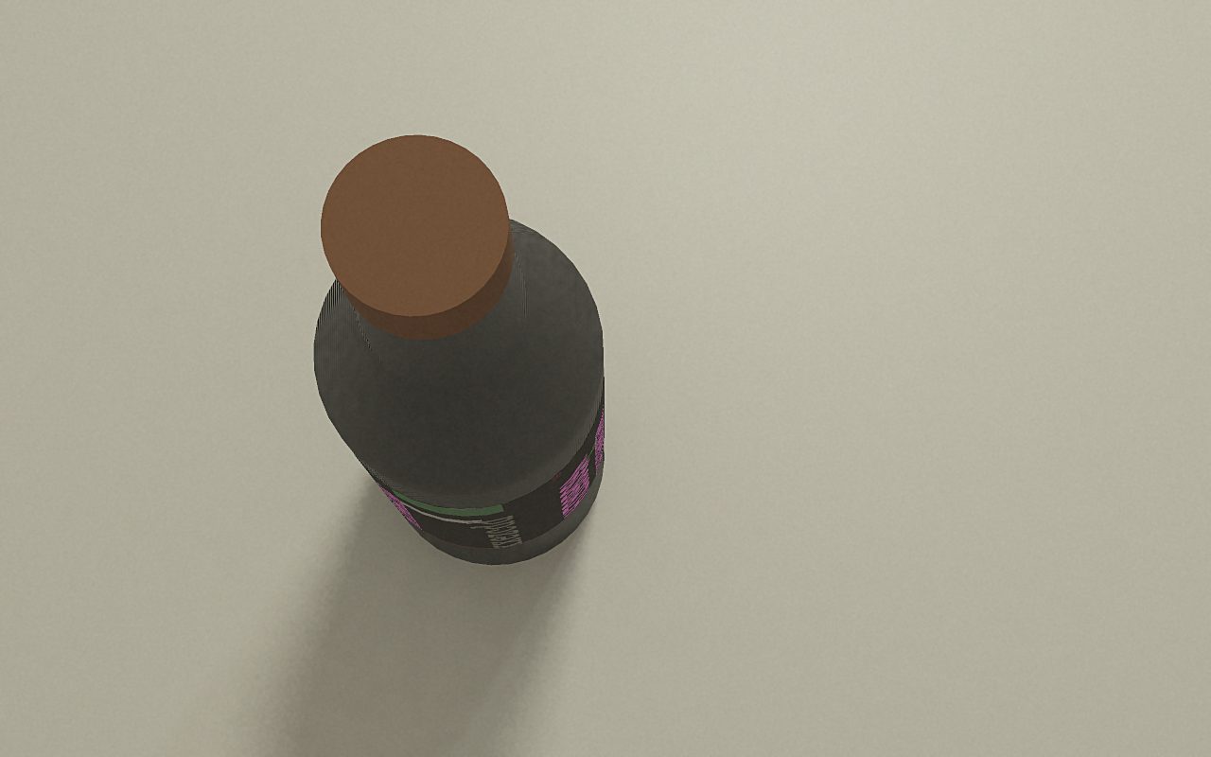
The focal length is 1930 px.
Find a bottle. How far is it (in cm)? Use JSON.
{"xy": [459, 354], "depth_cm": 33.5}
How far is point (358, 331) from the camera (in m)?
0.360
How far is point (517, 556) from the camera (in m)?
0.515
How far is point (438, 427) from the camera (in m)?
0.368
